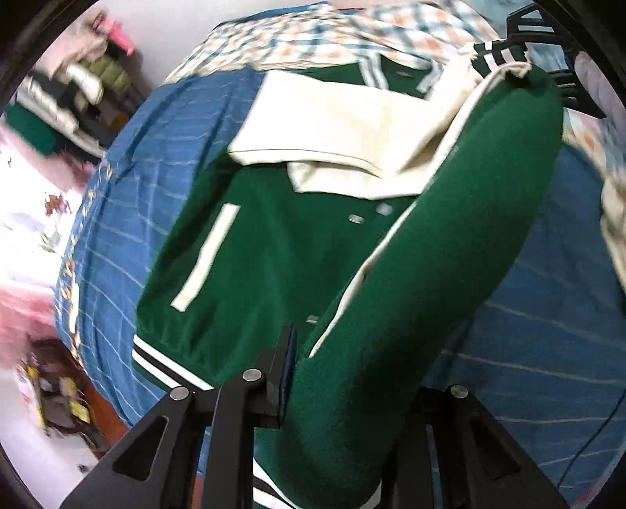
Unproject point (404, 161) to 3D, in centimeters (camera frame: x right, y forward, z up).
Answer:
(11.9, 28.4, 13.7)

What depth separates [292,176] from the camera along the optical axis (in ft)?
1.082

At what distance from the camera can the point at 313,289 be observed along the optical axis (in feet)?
0.904

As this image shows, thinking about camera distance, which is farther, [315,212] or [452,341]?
[315,212]

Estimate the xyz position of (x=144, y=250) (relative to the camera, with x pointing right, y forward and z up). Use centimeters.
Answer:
(-30.8, 35.3, 2.5)

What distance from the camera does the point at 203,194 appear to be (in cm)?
32.9

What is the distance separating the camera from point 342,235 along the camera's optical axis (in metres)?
0.290

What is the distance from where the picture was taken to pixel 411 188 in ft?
0.916

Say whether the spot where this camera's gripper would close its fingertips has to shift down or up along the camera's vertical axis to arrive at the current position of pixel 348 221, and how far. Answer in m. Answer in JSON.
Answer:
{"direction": "up", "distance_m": 0.088}

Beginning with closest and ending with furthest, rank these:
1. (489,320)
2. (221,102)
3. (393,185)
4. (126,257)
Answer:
1. (489,320)
2. (393,185)
3. (126,257)
4. (221,102)

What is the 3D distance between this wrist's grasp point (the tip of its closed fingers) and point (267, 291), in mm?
166

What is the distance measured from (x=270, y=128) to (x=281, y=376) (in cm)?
36.5

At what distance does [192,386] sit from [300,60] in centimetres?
70.2

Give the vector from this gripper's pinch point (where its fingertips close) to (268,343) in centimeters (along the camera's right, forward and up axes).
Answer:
(-5.5, 13.6, -5.8)

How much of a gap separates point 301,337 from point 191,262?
195 mm

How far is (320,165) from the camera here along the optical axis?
316 millimetres

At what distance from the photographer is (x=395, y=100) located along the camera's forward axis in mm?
327

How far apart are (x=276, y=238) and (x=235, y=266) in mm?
66

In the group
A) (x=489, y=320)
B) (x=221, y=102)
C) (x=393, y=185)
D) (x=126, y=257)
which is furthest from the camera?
(x=221, y=102)

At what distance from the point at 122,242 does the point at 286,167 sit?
0.368 meters

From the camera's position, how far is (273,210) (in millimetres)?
320

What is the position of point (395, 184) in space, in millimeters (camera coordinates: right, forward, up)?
(103, 286, 103)

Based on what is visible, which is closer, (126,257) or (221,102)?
(126,257)

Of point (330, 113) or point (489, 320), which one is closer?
point (489, 320)

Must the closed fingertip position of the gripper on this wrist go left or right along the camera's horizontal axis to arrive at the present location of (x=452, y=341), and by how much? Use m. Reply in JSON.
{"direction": "right", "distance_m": 0.157}

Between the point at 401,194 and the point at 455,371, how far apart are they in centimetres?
22.6

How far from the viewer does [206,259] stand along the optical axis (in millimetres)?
317
